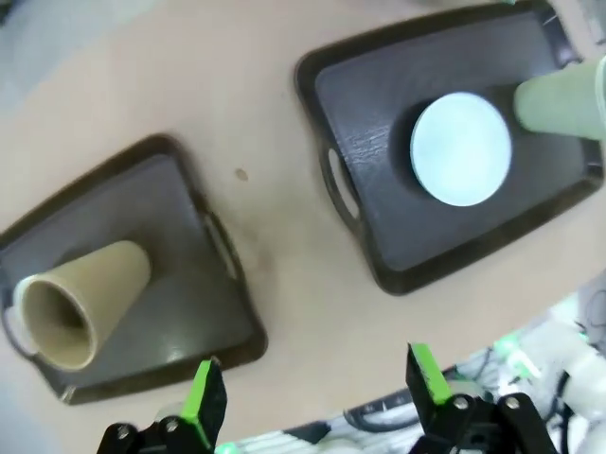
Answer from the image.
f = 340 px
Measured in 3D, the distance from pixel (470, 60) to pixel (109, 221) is 48 cm.
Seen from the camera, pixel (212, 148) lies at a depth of 36 cm.
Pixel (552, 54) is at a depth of 34 cm.
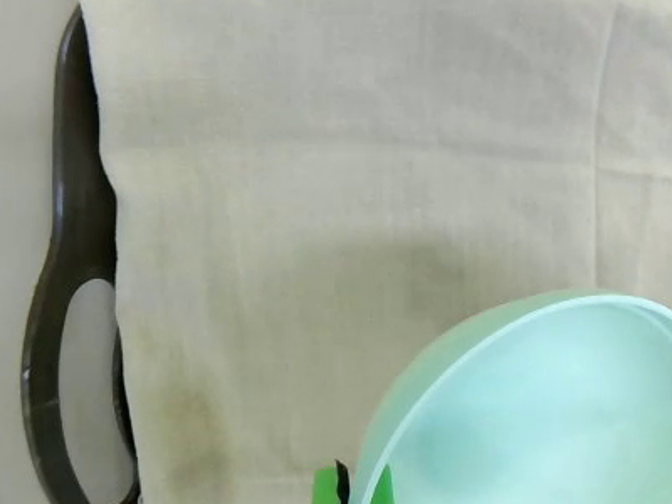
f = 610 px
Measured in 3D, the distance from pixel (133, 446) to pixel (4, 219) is 10 cm.
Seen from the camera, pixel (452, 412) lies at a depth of 16 cm.
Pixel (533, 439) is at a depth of 16 cm.
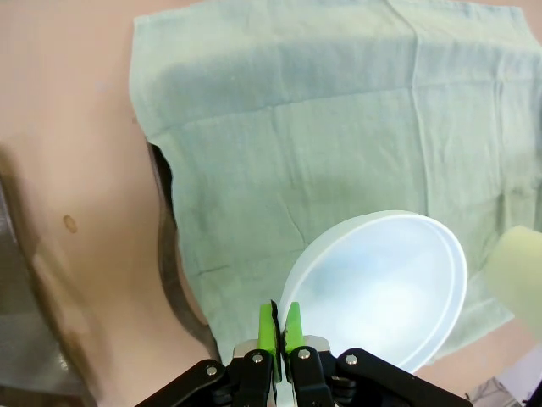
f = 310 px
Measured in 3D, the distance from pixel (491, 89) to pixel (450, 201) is 11 cm.
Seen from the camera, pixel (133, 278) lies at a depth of 23 cm.
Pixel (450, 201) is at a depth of 23 cm.
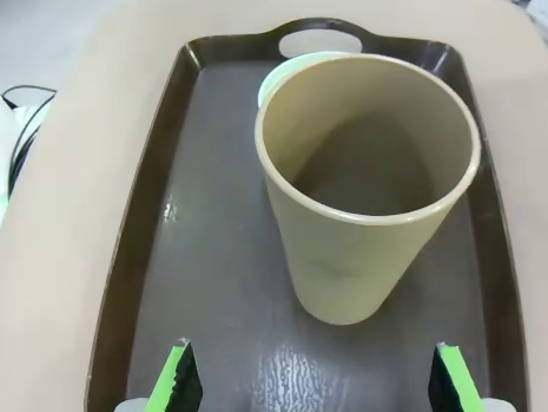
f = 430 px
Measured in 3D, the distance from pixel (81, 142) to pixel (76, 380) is 23 cm.
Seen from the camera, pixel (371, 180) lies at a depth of 25 cm.
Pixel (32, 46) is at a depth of 210 cm.
